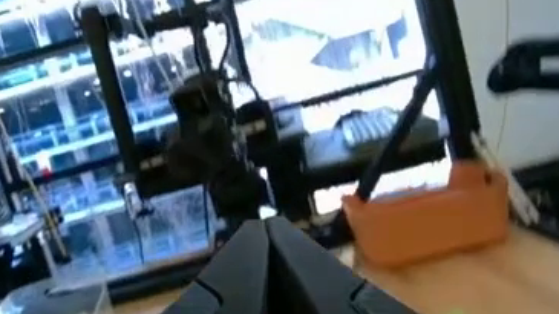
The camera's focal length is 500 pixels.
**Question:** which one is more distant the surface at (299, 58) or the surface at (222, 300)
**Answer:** the surface at (299, 58)

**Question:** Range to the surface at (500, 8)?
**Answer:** 217 cm

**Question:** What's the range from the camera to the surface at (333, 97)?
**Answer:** 338 cm

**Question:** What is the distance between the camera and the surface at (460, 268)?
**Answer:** 61 cm

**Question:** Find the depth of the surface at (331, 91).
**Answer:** 339 cm

